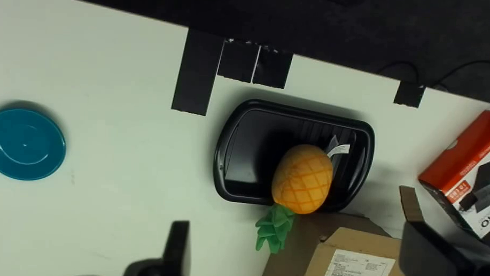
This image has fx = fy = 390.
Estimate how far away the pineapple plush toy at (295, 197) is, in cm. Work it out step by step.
Real size ≈ 16.8 cm
Opposite edges: (275, 252), (315, 146)
Size in the image = √((315 - 275)² + (252 - 146)²) = 113 px
Distance from the camera = focal length × real size / size in the image = 390 × 16.8 / 113 = 58.0 cm
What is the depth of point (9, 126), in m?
0.490
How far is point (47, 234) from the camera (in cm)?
56.6
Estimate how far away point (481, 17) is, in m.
1.456
